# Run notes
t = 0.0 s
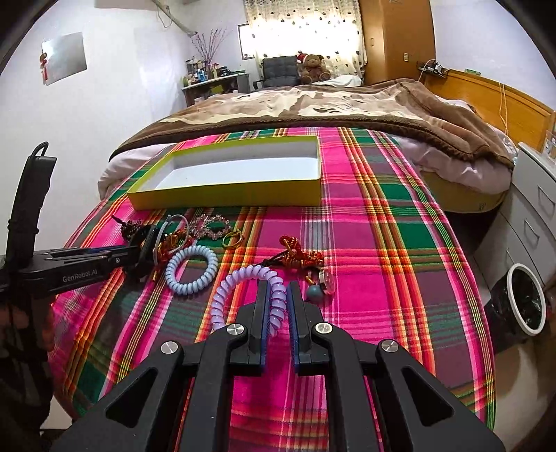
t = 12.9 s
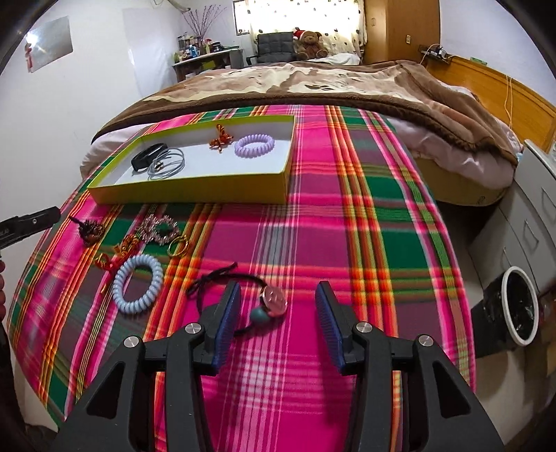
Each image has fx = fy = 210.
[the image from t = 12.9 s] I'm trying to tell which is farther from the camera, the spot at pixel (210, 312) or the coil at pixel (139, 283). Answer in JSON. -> {"result": "coil at pixel (139, 283)"}
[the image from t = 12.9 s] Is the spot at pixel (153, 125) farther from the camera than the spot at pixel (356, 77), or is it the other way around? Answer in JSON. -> {"result": "spot at pixel (356, 77)"}
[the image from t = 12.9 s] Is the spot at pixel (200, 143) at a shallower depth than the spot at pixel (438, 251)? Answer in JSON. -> {"result": false}
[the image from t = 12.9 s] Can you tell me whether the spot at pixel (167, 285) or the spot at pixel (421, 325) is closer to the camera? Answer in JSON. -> {"result": "spot at pixel (421, 325)"}
